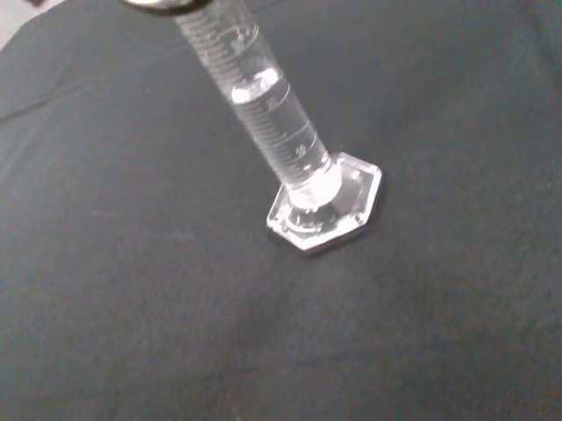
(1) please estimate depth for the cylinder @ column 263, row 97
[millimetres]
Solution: 218
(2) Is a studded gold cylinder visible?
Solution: no
